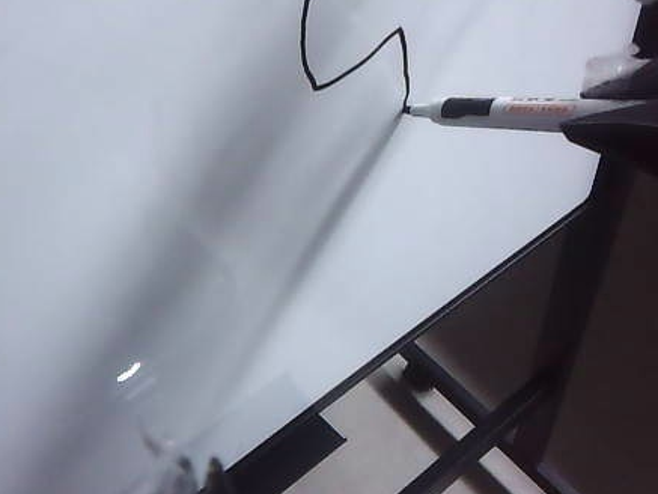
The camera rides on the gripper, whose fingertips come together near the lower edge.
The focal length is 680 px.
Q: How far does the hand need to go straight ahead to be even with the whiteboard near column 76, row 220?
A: 7.1 inches.
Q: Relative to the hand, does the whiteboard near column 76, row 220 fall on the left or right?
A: Left.
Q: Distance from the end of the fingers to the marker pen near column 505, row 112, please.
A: 10.5 inches.
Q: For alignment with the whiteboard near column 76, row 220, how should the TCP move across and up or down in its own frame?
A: Left by 2.7 inches, down by 2.4 inches.
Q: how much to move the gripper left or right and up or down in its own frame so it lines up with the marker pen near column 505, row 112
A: Right by 4.7 inches, down by 1.3 inches.
